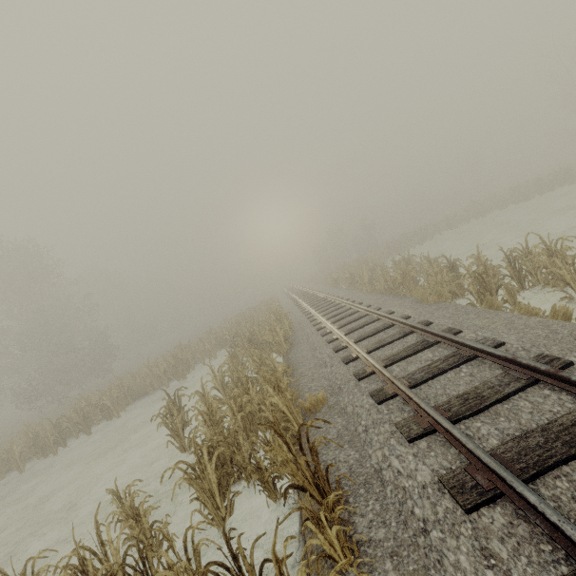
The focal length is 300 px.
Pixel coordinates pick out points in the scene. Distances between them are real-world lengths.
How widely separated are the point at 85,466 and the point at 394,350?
511 inches

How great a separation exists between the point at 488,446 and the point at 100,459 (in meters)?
14.0

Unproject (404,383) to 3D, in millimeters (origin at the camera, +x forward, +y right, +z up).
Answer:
(5546, 2100, -1729)

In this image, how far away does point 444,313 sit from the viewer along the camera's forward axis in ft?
28.5

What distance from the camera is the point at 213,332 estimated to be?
86.8ft

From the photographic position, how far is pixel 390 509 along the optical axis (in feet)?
11.5

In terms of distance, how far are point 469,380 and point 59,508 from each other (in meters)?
12.3

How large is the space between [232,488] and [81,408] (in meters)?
14.2

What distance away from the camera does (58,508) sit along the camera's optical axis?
9465mm

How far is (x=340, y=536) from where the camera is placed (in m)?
3.14

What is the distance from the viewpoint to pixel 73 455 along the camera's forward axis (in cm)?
1416

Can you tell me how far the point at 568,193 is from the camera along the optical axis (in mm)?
25328

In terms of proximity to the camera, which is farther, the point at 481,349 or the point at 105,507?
the point at 105,507

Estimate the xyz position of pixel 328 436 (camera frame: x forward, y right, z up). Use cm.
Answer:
(539, 71, -262)

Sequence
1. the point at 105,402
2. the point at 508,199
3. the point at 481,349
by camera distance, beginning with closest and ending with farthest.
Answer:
the point at 481,349, the point at 105,402, the point at 508,199

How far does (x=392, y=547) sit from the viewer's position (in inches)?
122

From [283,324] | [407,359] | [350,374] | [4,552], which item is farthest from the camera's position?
[283,324]

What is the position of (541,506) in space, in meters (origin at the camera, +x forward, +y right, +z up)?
(2.49, 2.03, -1.75)

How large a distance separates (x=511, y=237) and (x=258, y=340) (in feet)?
56.8

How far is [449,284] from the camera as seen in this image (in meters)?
11.2

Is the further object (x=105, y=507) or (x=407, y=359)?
(x=105, y=507)

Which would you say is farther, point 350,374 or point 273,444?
point 350,374

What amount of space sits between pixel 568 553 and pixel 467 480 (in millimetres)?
946
